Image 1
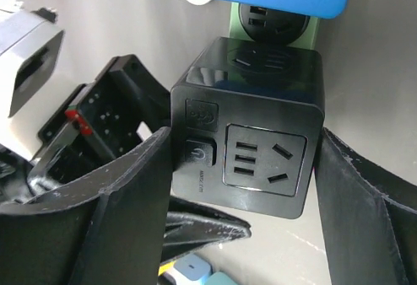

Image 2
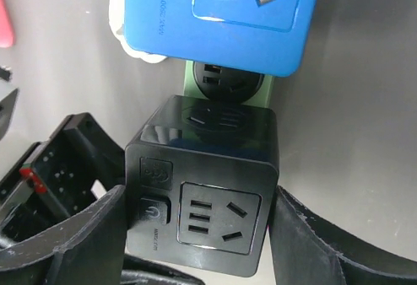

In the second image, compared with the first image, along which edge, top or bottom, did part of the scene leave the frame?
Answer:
bottom
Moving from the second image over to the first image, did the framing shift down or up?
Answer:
down
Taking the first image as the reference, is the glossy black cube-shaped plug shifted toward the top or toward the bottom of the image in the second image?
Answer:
toward the bottom
